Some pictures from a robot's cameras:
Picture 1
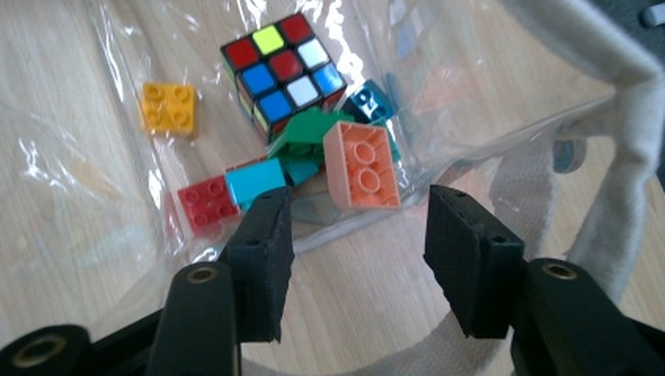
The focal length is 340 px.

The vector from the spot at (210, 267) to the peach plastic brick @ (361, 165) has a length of 12.0 centimetres.
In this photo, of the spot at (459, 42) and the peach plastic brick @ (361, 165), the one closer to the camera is the peach plastic brick @ (361, 165).
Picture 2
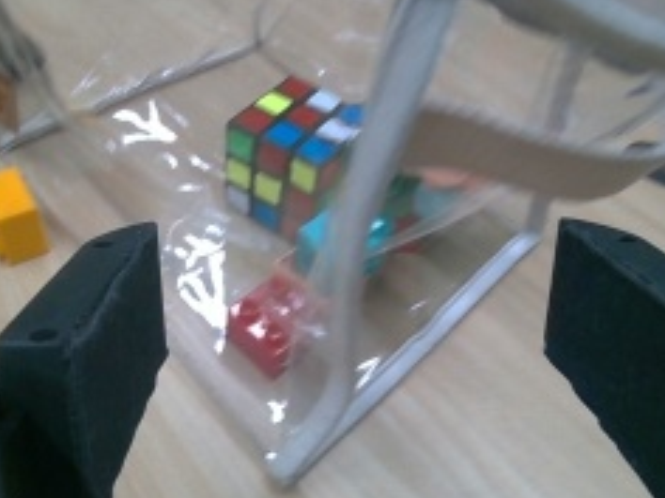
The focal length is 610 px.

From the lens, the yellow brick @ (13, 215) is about 26.4 centimetres away.
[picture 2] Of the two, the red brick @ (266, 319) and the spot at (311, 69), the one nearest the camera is the red brick @ (266, 319).
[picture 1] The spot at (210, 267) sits 7.1 centimetres from the camera.
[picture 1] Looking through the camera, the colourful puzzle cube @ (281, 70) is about 19.9 centimetres away.
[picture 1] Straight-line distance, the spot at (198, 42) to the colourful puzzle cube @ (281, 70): 9.2 centimetres.
